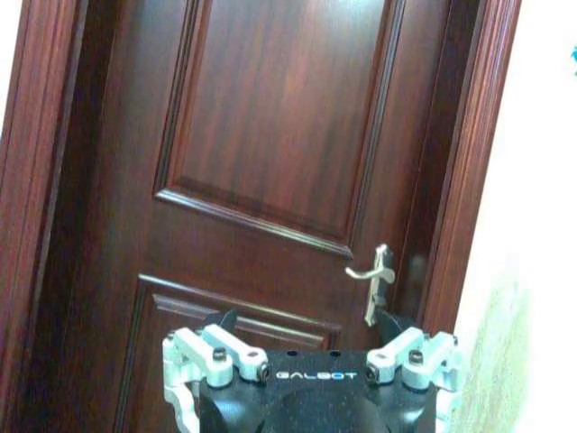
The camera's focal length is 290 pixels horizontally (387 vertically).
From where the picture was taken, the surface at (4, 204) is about 49.3 centimetres away.
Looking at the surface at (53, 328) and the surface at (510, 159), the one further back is the surface at (510, 159).
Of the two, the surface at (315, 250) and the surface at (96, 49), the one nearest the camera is the surface at (96, 49).
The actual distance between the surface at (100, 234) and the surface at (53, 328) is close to 15.8 centimetres.
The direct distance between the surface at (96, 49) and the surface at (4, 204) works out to 25.7 centimetres.
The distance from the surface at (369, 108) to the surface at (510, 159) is 32.9 centimetres.
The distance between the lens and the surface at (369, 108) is 70.8 centimetres.
